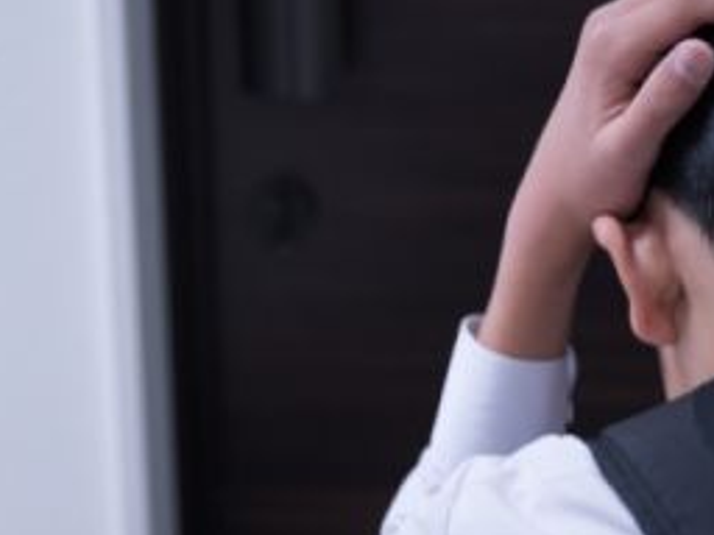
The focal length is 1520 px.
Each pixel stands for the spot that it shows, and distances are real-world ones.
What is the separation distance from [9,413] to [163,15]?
1.48 ft

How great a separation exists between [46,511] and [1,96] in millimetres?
448

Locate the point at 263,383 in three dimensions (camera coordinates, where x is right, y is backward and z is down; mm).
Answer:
(-101, -1675, 126)

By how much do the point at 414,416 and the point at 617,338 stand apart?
0.79 feet

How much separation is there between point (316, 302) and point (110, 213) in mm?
242

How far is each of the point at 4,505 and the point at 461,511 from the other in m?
1.15

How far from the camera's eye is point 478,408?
833mm

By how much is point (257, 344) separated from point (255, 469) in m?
0.15

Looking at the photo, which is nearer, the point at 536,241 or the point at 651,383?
the point at 536,241

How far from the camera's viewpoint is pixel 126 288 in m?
1.55

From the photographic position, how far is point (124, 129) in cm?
150

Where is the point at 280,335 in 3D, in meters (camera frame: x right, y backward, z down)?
(-0.08, -1.66, 0.07)

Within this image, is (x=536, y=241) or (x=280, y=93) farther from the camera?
(x=280, y=93)

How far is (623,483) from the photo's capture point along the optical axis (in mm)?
566

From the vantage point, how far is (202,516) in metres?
1.72

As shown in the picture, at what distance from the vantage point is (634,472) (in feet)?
1.86

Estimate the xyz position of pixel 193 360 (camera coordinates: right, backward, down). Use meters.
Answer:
(-0.17, -1.67, 0.10)

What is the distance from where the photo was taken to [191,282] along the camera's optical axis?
164 cm

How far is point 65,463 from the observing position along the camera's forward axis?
5.40ft

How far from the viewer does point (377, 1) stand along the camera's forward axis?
1524 millimetres
